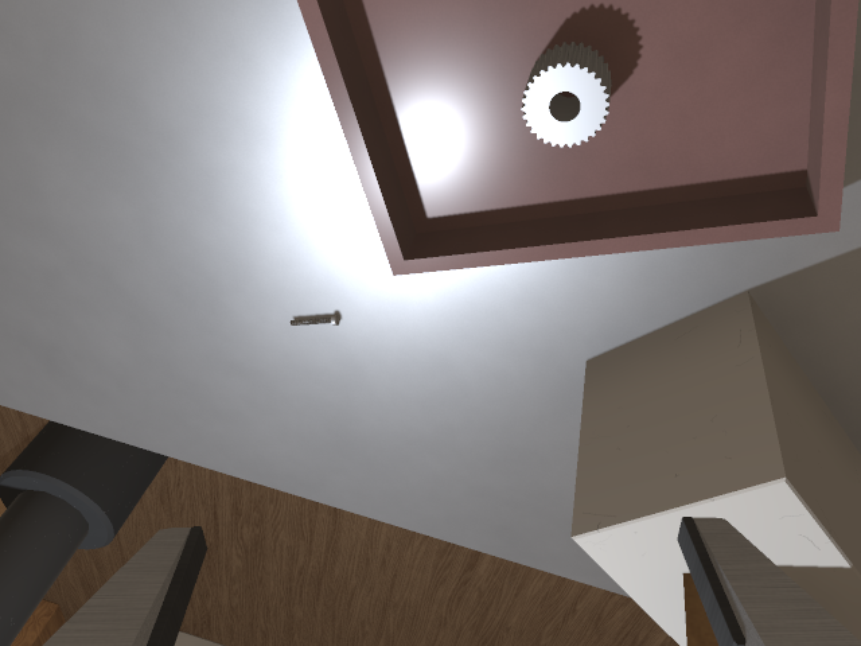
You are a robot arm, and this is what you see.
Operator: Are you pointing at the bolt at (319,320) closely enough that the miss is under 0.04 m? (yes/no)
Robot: no
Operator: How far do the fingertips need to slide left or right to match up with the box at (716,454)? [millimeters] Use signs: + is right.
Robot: 95
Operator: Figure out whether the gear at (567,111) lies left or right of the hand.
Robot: right
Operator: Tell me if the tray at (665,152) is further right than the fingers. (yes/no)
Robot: yes
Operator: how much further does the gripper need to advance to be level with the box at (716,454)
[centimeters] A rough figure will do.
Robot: 7
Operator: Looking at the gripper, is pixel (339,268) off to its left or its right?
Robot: left
